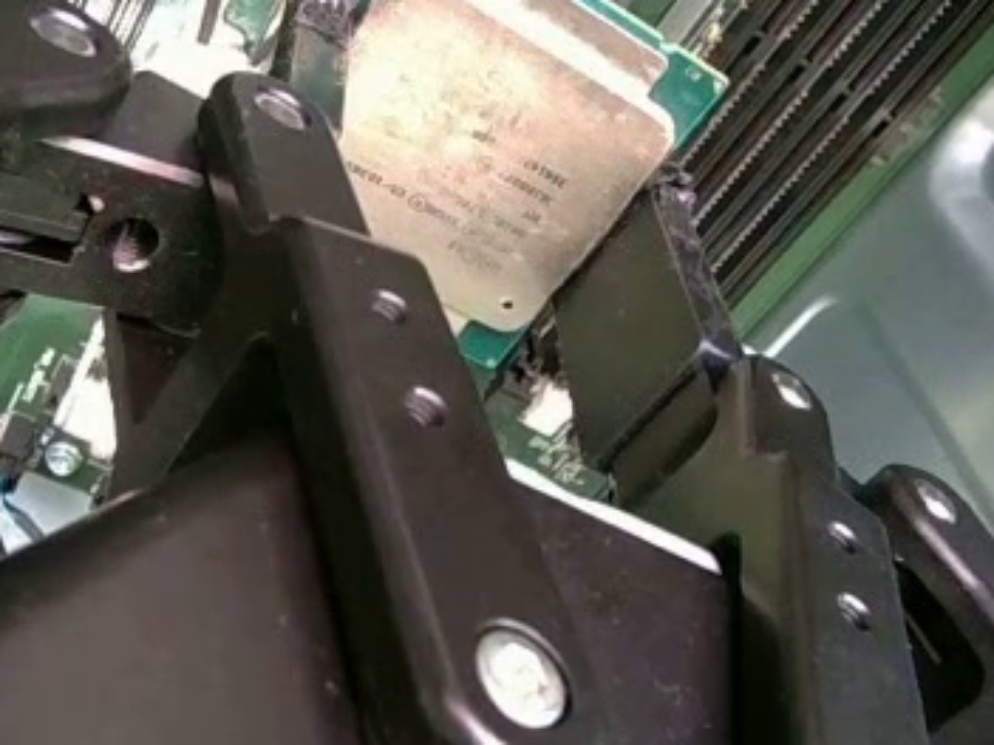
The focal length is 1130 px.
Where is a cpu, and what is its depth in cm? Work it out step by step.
Pixel: (499, 117)
Edge pixels: (350, 34), (618, 213)
Apparent span = sqrt((618 - 350)^2 + (213 - 34)^2) = 322 px
Real span: about 4.4 cm
Distance from the camera = focal length * real span / apparent span = 1130 * 4.4 / 322 = 15.4 cm
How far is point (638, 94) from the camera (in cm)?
14.4
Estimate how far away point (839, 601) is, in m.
0.094
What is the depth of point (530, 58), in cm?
14.0
